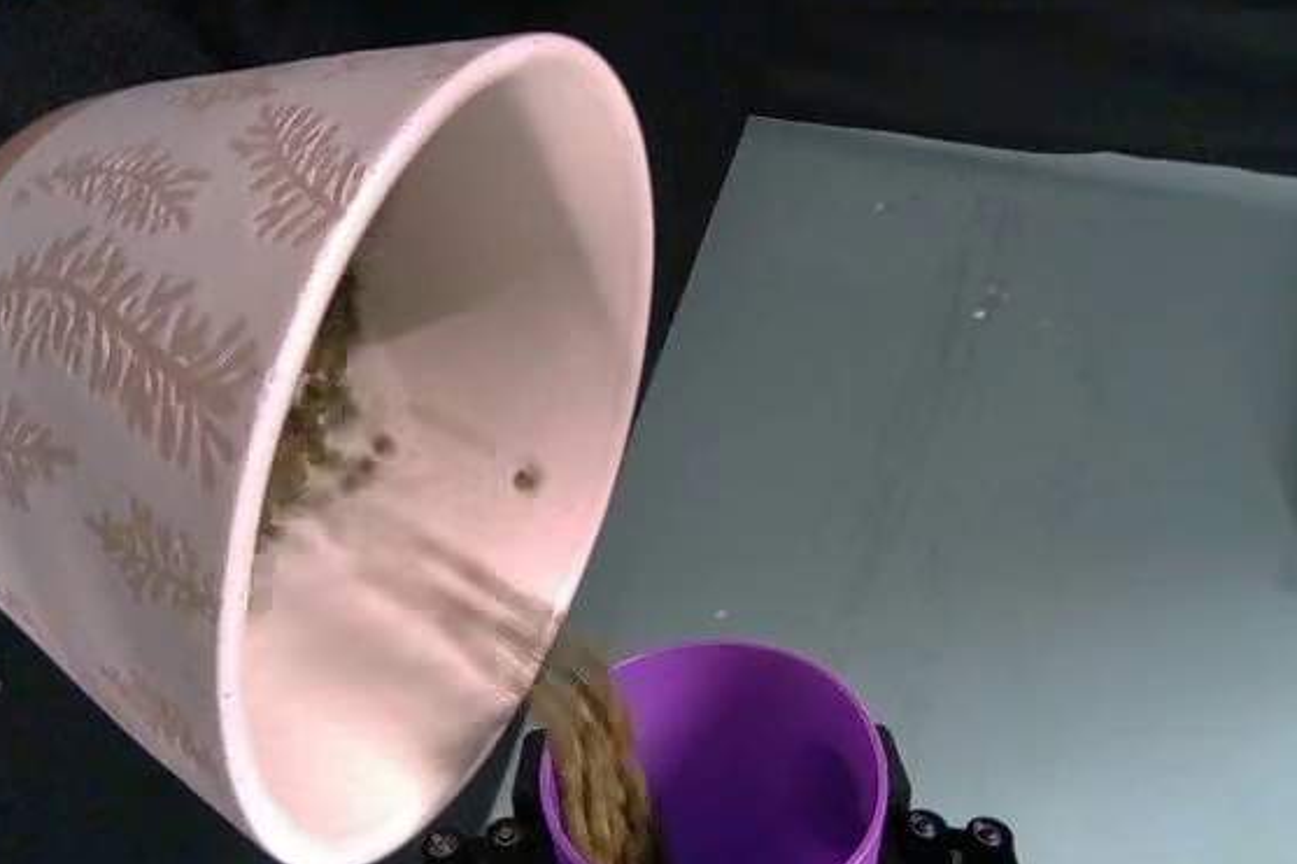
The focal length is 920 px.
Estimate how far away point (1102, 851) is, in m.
0.65
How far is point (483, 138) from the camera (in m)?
0.15
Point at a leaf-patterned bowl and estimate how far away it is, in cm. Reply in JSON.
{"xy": [436, 450], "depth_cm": 20.3}
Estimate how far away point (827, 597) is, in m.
0.73
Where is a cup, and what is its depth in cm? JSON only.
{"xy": [716, 795], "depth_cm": 16.0}
